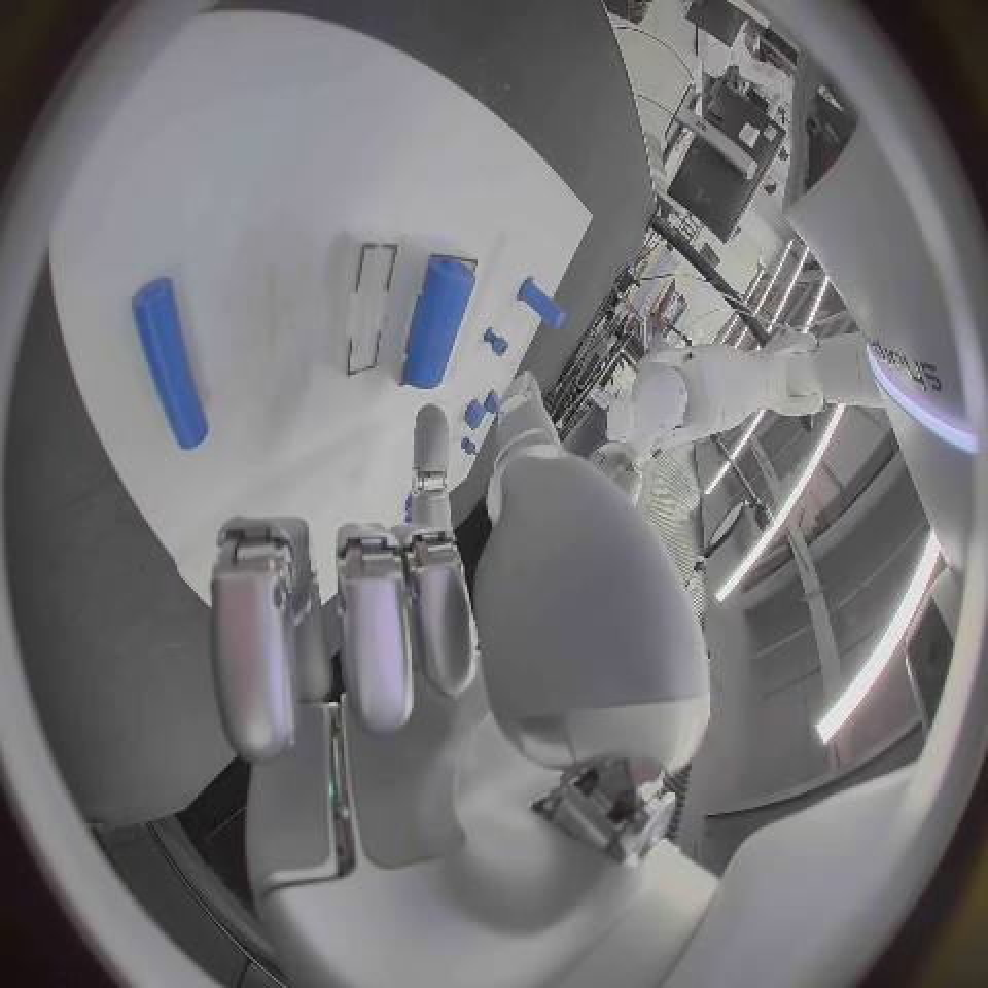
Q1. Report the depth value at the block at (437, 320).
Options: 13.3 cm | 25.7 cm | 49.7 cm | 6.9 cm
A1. 13.3 cm

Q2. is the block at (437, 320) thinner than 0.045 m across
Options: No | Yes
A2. Yes

